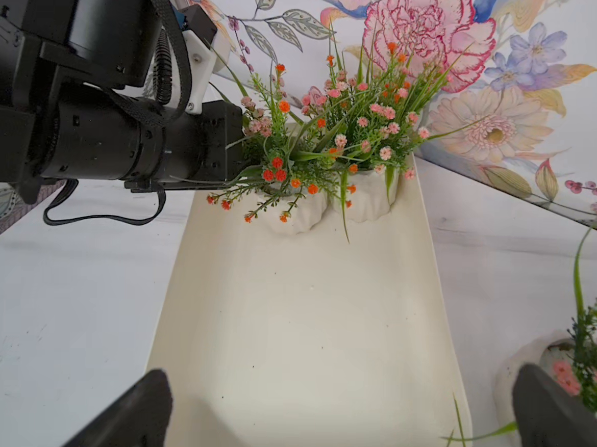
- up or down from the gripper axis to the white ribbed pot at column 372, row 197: Down
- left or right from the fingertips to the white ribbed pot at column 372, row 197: Right
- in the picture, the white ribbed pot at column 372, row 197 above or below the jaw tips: Above
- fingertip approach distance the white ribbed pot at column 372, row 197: 11.6 inches
